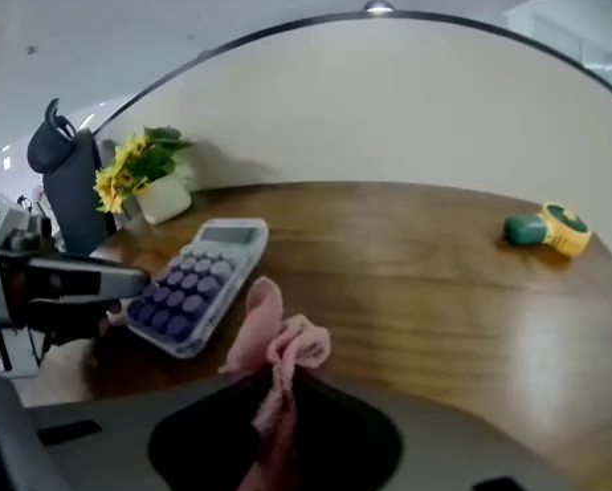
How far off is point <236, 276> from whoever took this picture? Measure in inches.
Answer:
6.3 inches
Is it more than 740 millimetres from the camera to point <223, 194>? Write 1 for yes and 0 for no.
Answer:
0
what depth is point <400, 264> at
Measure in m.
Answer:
0.184 metres
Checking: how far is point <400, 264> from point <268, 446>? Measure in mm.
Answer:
179 millimetres
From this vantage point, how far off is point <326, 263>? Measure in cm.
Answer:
19.7 centimetres
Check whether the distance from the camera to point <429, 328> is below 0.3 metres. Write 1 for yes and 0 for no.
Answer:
1
